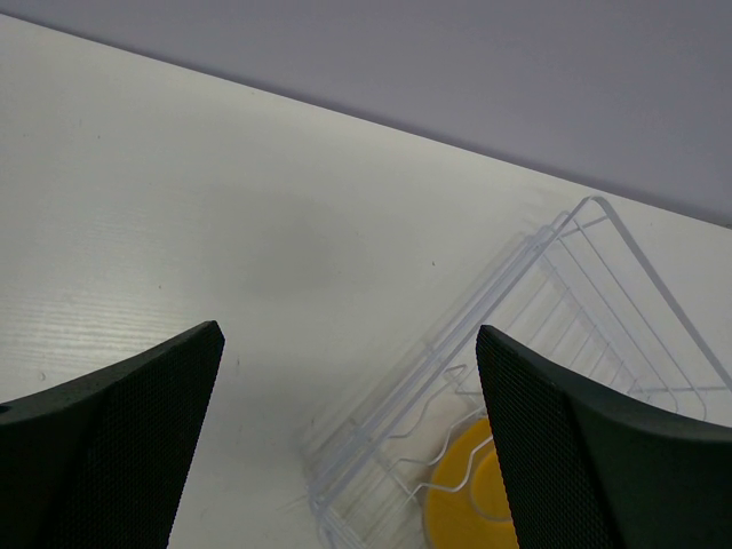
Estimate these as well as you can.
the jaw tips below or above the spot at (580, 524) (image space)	above
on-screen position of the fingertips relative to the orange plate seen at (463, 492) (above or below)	above
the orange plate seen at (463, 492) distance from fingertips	29 centimetres
